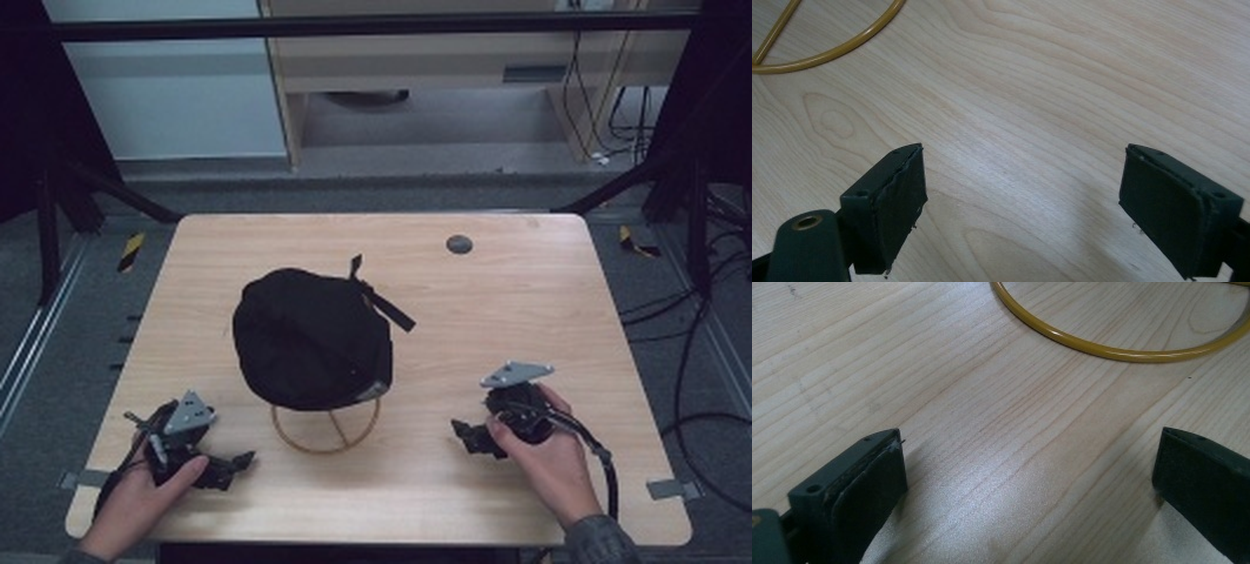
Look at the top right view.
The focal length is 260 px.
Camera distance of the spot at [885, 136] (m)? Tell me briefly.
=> About 0.14 m.
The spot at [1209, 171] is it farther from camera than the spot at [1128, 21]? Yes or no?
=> No.
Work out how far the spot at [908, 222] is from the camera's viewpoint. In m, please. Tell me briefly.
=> 0.08 m, roughly.
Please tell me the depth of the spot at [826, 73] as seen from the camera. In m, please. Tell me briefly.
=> 0.16 m or so.
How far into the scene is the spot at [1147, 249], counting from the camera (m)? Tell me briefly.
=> The depth is 0.11 m.
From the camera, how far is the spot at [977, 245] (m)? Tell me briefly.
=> 0.11 m.
